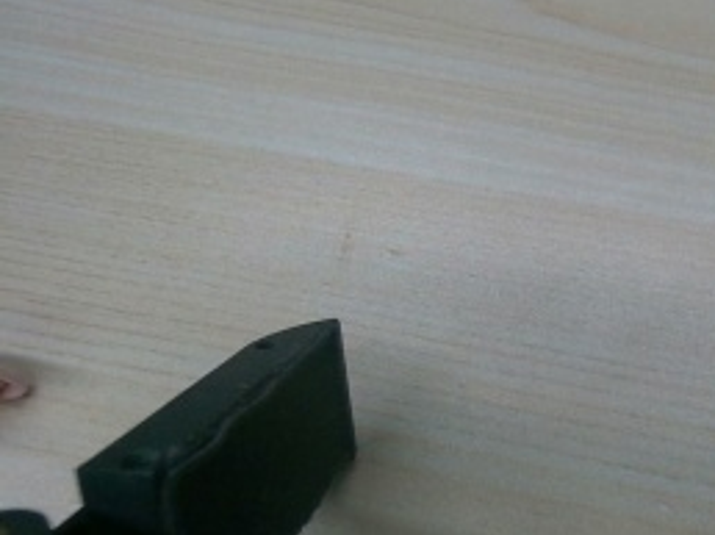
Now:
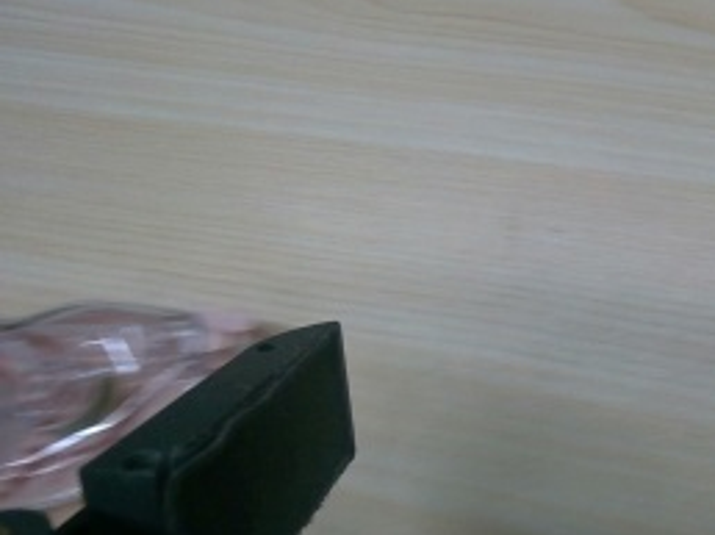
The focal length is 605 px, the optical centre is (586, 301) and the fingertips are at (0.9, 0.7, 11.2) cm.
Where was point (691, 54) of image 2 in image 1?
[577, 54]
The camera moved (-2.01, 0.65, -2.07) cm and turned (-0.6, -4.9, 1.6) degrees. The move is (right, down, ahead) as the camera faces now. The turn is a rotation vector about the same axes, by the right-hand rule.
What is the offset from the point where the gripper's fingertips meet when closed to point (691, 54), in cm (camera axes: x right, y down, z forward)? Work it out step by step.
Match in image 1: (577, 54)
Lens distortion: small
Without the rotation = (577, 54) rotated by (0.6, 4.9, -1.6) degrees = (622, 46)
Shift in x = 622 - 691 = -69 px
Pixels from centre = 622 - 586 = 36 px
Depth = (focal length · move right - pixels from centre · move ahead) / shift = (605 · (-2.01) - 36 · (-2.07)) / (-69) = (-1216.05 - (-74.52)) / (-69) = -1141.53 / (-69) = 16.5 cm
Right of the camera = (x - centre x) · depth / focal length = (691 - 586) · 16.5 / 605 = 2.9 cm
Down from the camera = (y - centre y) · depth / focal length = (54 - 301) · 16.5 / 605 = -6.7 cm
Offset = (right, down, depth) - fingertips = (2.9, -6.7, 16.5) - (0.9, 0.7, 11.2) = (2.0, -7.4, 5.3) cm
Between the fingers? no
